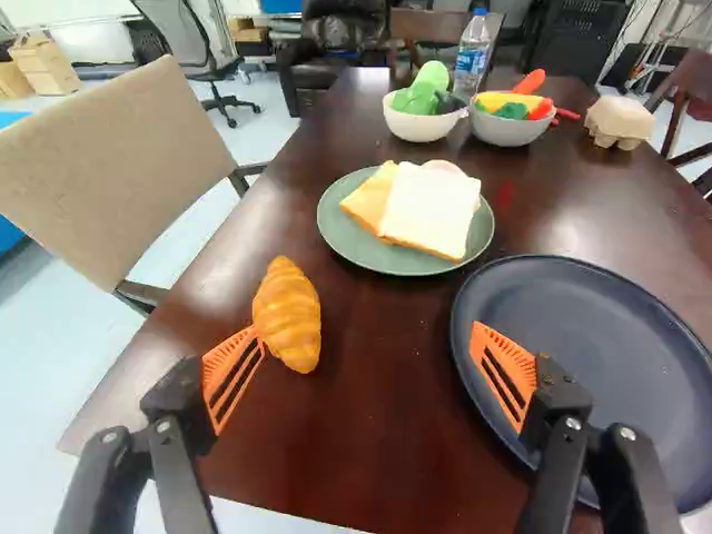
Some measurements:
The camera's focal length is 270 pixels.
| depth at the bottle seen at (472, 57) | 0.554 m |
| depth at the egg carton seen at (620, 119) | 0.516 m |
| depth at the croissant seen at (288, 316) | 0.231 m |
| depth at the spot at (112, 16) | 3.088 m |
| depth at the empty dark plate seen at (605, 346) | 0.269 m |
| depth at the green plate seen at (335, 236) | 0.369 m |
